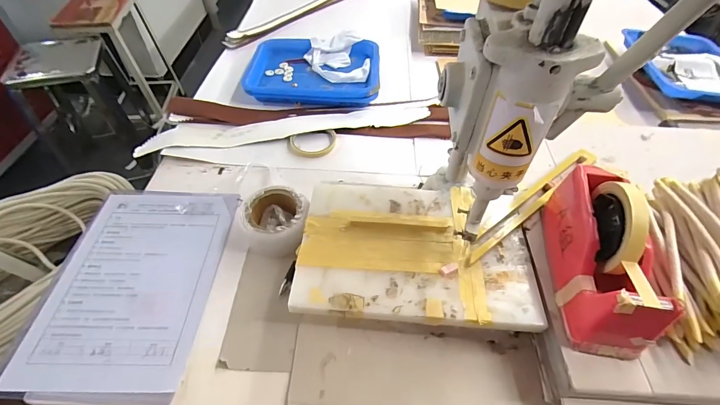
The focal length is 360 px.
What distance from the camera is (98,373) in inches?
16.56

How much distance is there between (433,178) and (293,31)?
676 millimetres

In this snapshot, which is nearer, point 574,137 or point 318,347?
point 318,347

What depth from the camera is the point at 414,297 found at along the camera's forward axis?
42.7cm

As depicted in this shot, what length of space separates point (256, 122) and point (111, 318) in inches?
16.21

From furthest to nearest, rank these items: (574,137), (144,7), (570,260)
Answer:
1. (144,7)
2. (574,137)
3. (570,260)

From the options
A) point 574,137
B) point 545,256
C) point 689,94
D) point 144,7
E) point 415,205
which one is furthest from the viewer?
point 144,7

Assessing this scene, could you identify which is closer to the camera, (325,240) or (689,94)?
(325,240)

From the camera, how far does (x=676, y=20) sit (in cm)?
25.4

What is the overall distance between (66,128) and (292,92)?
115.9 centimetres

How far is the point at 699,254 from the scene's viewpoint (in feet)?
1.297

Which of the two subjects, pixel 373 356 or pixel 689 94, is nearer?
pixel 373 356

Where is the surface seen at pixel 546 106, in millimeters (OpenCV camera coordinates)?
(147, -76, 284)

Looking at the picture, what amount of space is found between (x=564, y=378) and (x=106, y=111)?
1475 mm

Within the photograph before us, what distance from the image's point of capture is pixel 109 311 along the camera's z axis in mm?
468

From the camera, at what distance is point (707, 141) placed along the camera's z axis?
1.974 ft

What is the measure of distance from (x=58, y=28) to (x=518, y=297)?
5.368 feet

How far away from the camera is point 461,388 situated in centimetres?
42.7

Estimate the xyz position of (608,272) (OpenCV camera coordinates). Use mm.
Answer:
(265, 75, 385)

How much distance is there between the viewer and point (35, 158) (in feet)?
4.875

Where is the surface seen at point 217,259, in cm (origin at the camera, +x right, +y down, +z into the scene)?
(-20.7, 8.3, 52.4)

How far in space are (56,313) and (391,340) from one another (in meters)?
0.426

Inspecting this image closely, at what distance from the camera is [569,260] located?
414 mm
